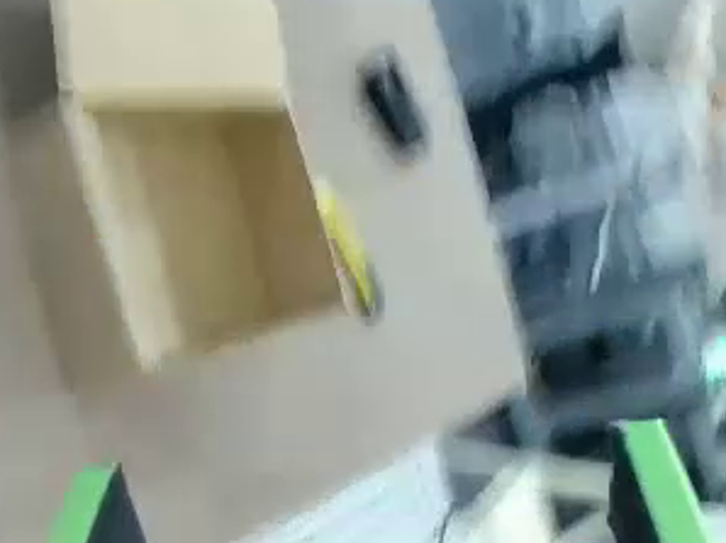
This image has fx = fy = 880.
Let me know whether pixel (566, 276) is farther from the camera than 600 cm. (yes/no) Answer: no
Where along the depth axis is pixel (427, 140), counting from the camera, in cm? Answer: 104.6 cm
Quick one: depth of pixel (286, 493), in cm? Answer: 75.1 cm
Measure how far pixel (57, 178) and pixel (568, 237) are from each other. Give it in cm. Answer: 286.2 cm
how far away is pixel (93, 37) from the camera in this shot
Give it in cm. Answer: 55.8 cm
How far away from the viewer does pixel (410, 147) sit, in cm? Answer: 103.7 cm
